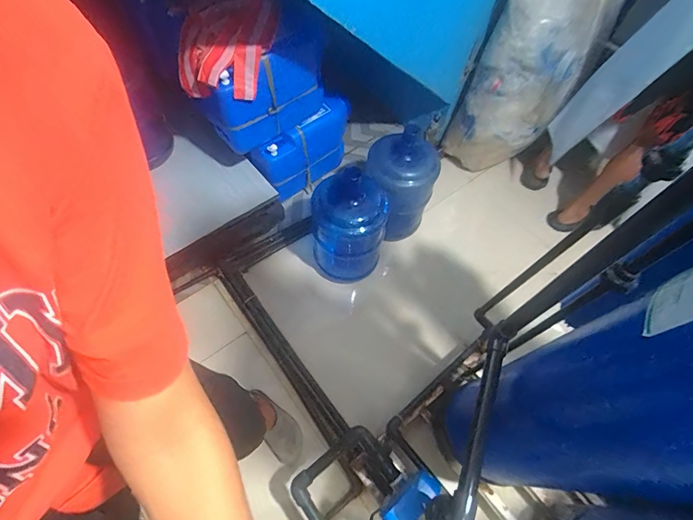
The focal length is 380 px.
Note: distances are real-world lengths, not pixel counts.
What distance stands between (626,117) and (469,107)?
0.519 metres

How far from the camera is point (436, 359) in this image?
1.326m

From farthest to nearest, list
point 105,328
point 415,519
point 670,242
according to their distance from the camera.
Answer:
point 415,519 > point 670,242 > point 105,328

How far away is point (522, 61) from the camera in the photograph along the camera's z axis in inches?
50.29

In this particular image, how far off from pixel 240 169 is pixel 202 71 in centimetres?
42.5

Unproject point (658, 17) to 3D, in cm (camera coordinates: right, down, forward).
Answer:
(80.3, -62.5, 97.0)

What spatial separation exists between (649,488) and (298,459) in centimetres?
90.6

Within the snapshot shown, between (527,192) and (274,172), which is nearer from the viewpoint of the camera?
(274,172)

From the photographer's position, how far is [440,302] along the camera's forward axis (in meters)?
1.415

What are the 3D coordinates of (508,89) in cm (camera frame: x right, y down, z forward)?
(56.2, -59.1, 130.2)

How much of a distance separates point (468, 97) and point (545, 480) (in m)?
1.308

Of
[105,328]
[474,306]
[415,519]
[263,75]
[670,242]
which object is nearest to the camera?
[105,328]

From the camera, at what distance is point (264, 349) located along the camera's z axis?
4.368ft

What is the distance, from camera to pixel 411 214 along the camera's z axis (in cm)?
142.2

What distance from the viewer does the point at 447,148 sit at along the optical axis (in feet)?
5.630

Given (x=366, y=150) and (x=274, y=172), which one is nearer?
(x=274, y=172)

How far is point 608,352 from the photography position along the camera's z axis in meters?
0.547

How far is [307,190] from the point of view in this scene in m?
1.666

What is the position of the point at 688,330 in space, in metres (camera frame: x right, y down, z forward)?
(0.402, 0.083, 0.443)

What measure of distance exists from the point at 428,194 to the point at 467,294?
38.4 cm

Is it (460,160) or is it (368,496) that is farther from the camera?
(460,160)

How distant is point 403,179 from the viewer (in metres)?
1.289

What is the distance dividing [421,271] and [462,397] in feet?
1.570
